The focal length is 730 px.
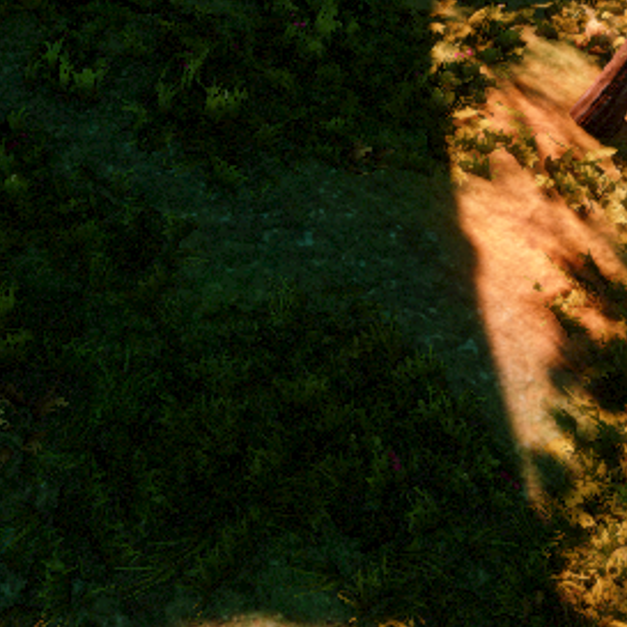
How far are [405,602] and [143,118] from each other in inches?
147

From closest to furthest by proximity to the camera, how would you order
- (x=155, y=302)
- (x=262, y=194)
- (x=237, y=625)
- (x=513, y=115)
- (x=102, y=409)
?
(x=237, y=625)
(x=102, y=409)
(x=155, y=302)
(x=262, y=194)
(x=513, y=115)

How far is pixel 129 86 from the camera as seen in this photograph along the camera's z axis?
5657 millimetres

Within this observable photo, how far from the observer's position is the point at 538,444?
4.58m

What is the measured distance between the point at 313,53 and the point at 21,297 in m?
3.40

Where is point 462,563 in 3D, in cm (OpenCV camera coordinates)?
(77, 126, 405)

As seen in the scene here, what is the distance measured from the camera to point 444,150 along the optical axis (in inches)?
227

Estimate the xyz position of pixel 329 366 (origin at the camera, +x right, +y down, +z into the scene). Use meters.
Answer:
(0.09, 0.28, 4.42)

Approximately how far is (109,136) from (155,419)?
7.62 ft

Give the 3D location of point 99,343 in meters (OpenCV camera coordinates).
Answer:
(-1.25, 0.15, 4.29)

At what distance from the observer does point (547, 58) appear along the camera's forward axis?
699 cm

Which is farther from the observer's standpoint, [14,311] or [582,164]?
[582,164]

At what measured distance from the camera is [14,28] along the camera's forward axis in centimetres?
583

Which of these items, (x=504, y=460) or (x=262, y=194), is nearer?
(x=504, y=460)

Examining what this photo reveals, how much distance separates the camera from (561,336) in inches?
200

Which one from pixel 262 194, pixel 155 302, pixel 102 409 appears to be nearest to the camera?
pixel 102 409

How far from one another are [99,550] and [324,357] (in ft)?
5.34

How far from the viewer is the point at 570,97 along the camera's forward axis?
21.9 ft

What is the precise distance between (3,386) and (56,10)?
3708 mm

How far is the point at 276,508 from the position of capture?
3.87m

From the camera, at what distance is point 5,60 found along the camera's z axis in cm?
558

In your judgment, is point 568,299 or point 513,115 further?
point 513,115

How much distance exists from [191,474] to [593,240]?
3573mm
